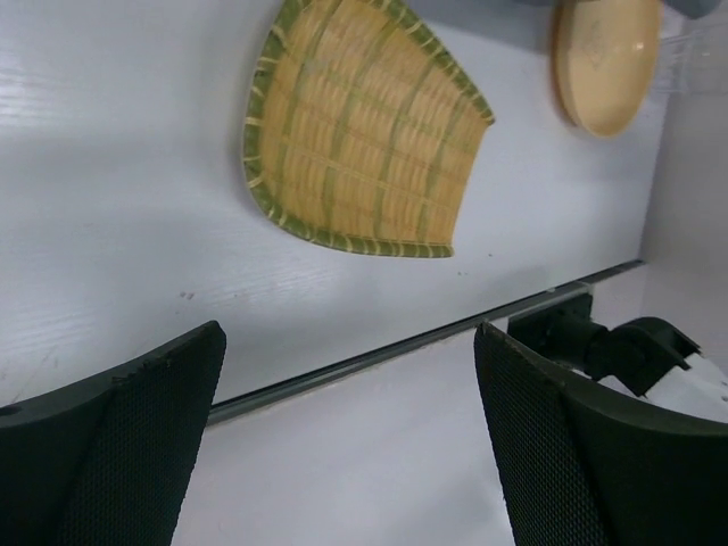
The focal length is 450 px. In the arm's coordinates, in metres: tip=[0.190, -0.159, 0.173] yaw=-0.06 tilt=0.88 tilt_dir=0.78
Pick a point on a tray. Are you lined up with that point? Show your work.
Tray: at (358, 137)
Where the gripper would land if lowered vertically: (187, 246)
Error right in the picture ≈ 0.125 m
Error up in the picture ≈ 0.068 m
Picture right, in the arm's axes = (cos(yaw), sin(yaw)) = (cos(-0.06), sin(-0.06)) = (0.998, -0.060)
Picture up, in the arm's axes = (-sin(yaw), cos(yaw)) = (0.060, 0.998)
Move = error right × picture right + error up × picture up = 0.125 × (0.998, -0.060) + 0.068 × (0.060, 0.998) = (0.129, 0.060) m
Goal = tip + move = (0.190, -0.159) + (0.129, 0.060) = (0.319, -0.099) m
Distance to move = √(0.129² + 0.060²) = 0.142 m
Lined up (within 0.02 m)? 0.142 ≥ 0.02, so no
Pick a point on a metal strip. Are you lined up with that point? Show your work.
Metal strip: at (398, 353)
Where the gripper would land if lowered vertically: (187, 246)
Error right in the picture ≈ 0.178 m
Error up in the picture ≈ -0.121 m
Picture right, in the arm's axes = (cos(yaw), sin(yaw)) = (cos(-0.06), sin(-0.06)) = (0.998, -0.060)
Picture up, in the arm's axes = (-sin(yaw), cos(yaw)) = (0.060, 0.998)
Move = error right × picture right + error up × picture up = 0.178 × (0.998, -0.060) + (-0.121) × (0.060, 0.998) = (0.170, -0.131) m
Goal = tip + move = (0.190, -0.159) + (0.170, -0.131) = (0.360, -0.290) m
Distance to move = √(0.170² + (-0.131)²) = 0.215 m
Lined up (within 0.02 m)? 0.215 ≥ 0.02, so no
